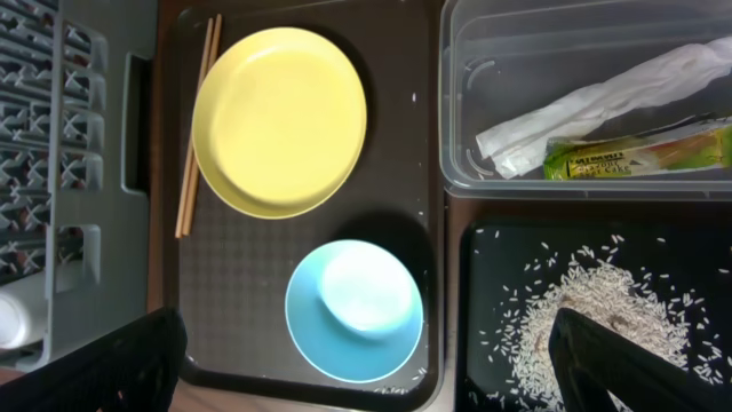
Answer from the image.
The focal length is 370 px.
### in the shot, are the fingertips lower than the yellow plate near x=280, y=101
Yes.

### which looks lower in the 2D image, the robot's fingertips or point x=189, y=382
In the 2D image, point x=189, y=382 appears lower than the robot's fingertips.

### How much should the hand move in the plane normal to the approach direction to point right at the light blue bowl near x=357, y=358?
The in-plane displacement from the gripper axis to the light blue bowl near x=357, y=358 amounts to 0.6 cm to the left and 19.4 cm down.

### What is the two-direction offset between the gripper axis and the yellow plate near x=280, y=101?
Aligning the claw with the yellow plate in the end effector's frame takes 8.5 cm to the left and 1.0 cm up.

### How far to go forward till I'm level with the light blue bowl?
The remaining forward travel before the fingers are even with the light blue bowl is 17.4 cm.

